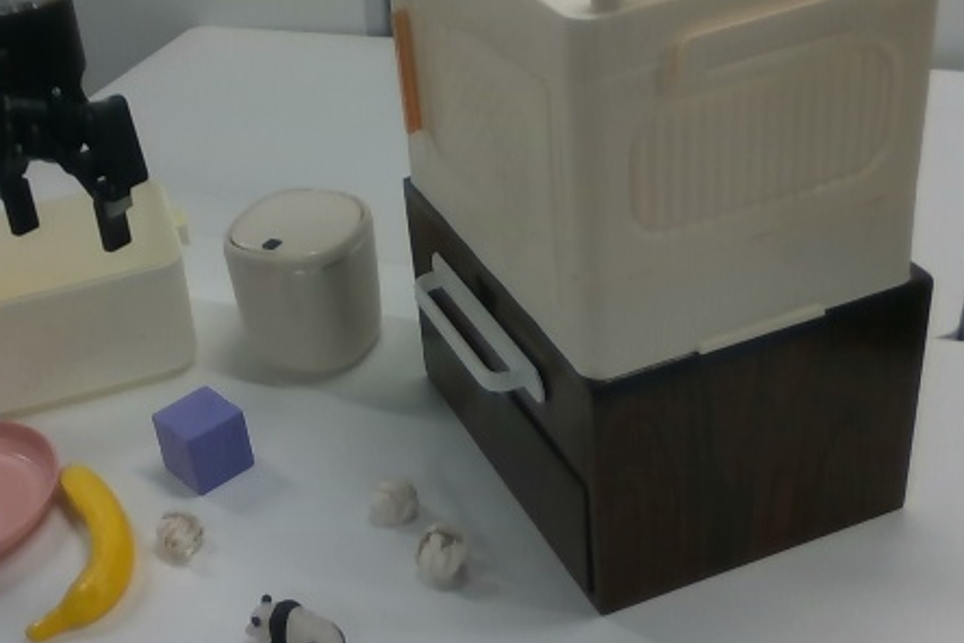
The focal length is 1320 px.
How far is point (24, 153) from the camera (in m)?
0.890
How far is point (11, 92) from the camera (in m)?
0.836
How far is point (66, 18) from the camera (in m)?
0.839
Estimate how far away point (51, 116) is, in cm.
85.7
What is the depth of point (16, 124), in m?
0.874
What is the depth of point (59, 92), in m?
0.845
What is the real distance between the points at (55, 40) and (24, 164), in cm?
12.0
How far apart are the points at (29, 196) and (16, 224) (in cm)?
2.3
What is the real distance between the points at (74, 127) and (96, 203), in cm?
5.1
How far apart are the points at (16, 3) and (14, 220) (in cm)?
17.0
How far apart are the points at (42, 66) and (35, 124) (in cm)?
4.2
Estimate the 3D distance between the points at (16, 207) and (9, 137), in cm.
6.7
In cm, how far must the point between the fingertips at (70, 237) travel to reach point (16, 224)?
4.5
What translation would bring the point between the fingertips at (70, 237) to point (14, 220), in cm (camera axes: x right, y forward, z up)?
-4.2, 1.2, 1.3
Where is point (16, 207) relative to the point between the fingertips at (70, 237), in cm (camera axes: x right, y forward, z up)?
-4.1, 1.2, 2.2
